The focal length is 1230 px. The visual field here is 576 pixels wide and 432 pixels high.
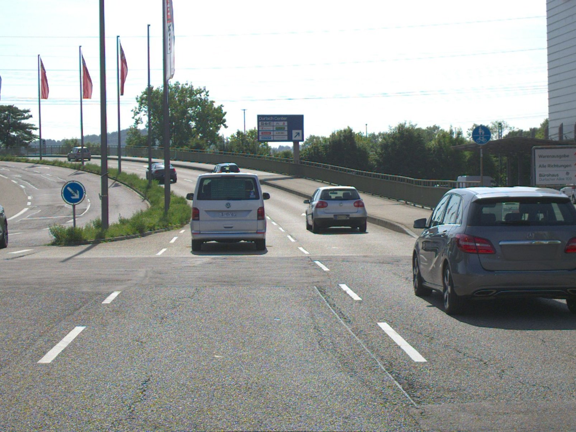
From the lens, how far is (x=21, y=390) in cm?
911

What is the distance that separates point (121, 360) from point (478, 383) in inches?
125

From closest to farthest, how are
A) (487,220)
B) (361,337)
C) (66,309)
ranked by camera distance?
(361,337) < (487,220) < (66,309)

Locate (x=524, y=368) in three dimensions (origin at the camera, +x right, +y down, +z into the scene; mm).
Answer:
(1978, 1268, 10337)

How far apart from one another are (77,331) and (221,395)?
4307 mm

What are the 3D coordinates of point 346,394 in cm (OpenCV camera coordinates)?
(44, 132, 915)

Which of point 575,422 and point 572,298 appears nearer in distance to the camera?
point 575,422

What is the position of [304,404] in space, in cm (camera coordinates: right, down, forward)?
(11, 132, 871)

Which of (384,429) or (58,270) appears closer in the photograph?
(384,429)

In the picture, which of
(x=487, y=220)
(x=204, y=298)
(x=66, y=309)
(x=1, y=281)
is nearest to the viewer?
(x=487, y=220)

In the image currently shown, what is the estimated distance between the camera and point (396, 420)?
815 centimetres

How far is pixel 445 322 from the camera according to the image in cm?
1381

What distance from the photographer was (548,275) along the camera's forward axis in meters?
13.8

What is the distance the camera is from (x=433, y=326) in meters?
13.7

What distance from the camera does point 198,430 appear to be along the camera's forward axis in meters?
7.67

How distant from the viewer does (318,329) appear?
43.6 ft

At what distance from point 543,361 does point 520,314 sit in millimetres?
3821

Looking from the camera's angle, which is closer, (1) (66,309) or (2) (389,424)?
(2) (389,424)

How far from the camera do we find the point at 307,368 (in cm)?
1046

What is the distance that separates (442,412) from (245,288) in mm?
9988

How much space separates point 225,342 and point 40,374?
262 cm

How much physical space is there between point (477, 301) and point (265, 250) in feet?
44.3

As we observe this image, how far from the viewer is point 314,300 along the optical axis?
1639 cm
